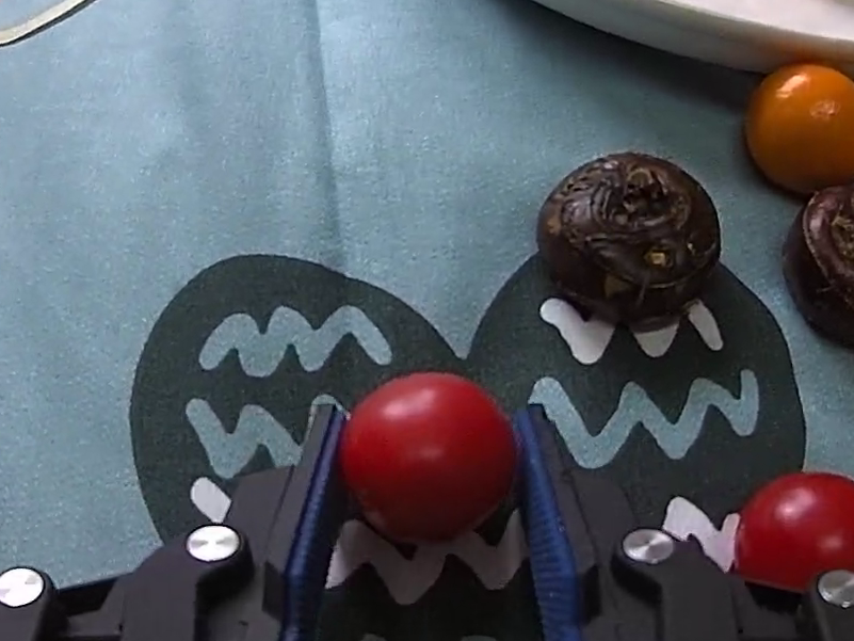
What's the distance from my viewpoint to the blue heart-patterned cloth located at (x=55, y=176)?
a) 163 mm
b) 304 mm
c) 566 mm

a

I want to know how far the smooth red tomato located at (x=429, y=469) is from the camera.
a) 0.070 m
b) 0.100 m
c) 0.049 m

b

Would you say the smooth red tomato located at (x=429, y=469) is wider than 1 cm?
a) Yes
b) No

a

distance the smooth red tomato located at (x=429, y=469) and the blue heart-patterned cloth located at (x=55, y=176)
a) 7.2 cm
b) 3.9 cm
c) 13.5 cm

c

